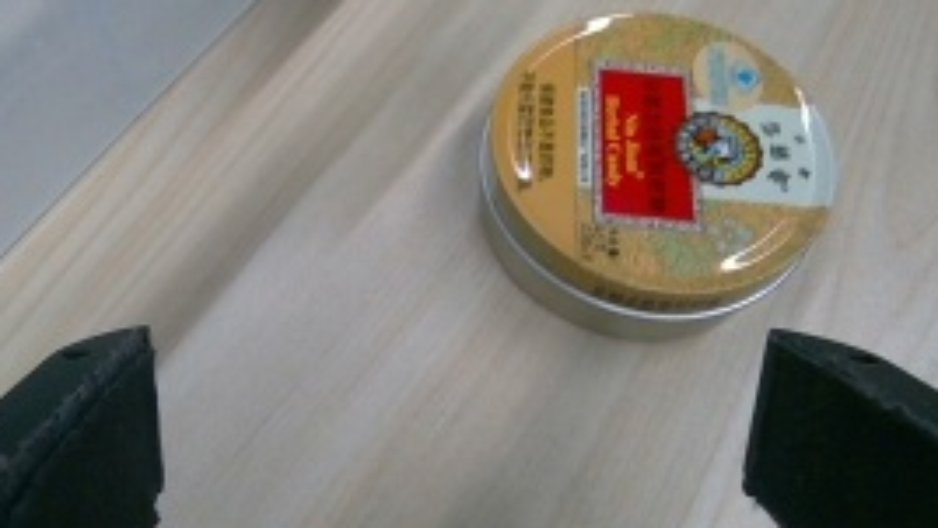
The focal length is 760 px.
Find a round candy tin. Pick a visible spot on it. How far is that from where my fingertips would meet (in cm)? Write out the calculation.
Where the fingertips would meet: at (453, 372), depth: about 11.4 cm
Round candy tin: at (659, 166), depth: about 15.1 cm
Forward = object depth - fingertip depth = 15.1 - 11.4 = 3.7 cm
Right of the fingertips: about 4.4 cm
Down from the fingertips: about -3.9 cm
Straight-line distance = sqrt(forward^2 + right^2 + down^2) = sqrt(3.7^2 + 4.4^2 + (-3.9)^2) = 6.9 cm
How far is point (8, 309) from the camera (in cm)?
16.3
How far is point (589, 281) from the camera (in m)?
0.144
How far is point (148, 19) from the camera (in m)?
0.197
